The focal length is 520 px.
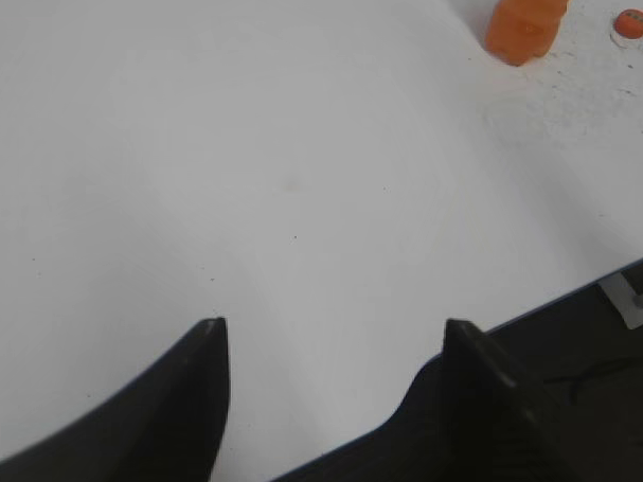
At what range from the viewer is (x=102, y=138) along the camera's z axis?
434 mm

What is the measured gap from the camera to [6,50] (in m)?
0.481

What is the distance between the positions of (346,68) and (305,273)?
8.58 inches

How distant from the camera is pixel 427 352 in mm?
364

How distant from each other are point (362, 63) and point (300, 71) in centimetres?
6.1

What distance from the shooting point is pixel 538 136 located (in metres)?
0.464

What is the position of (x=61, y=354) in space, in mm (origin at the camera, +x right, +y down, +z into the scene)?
(-170, 74, 348)

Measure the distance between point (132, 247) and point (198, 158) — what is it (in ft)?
0.303

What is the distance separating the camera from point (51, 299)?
366 mm

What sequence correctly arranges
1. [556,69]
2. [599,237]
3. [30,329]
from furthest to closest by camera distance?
[556,69] → [599,237] → [30,329]

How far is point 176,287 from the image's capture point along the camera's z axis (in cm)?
37.4

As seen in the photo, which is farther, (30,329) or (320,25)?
(320,25)

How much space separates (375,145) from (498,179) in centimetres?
10.8

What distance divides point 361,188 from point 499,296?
5.33 inches

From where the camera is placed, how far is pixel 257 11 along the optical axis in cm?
52.0

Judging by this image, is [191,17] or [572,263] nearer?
[572,263]

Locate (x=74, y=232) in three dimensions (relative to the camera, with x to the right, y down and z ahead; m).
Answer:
(-0.183, -0.007, 0.391)

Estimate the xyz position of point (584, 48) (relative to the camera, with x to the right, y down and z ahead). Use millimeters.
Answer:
(264, -194, 517)

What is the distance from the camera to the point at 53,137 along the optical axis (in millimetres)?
433

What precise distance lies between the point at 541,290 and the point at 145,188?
0.315 meters

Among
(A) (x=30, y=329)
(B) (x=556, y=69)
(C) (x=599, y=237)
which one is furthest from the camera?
(B) (x=556, y=69)

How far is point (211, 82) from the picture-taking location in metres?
0.471

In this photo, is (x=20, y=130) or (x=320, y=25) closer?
(x=20, y=130)
